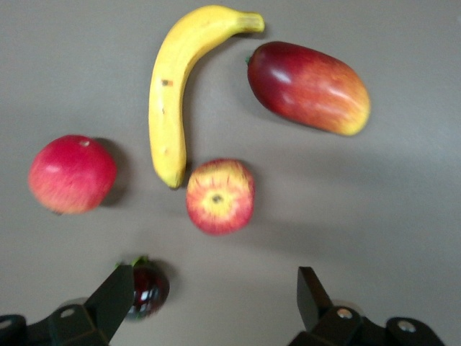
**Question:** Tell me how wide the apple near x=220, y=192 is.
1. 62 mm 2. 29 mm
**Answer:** 1. 62 mm

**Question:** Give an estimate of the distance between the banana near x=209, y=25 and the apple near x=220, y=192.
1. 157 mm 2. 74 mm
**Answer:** 1. 157 mm

